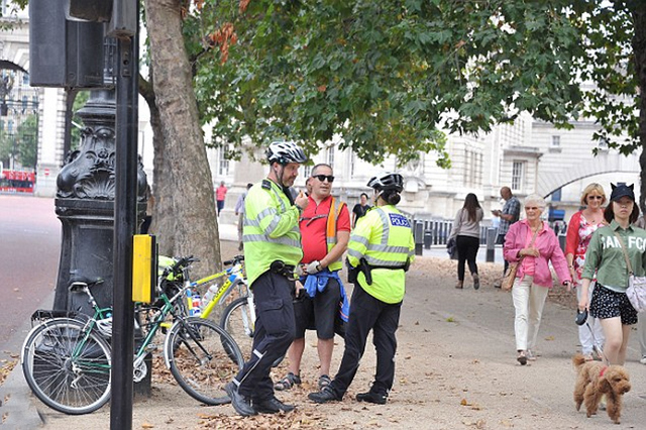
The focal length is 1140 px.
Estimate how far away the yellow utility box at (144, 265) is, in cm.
547.7
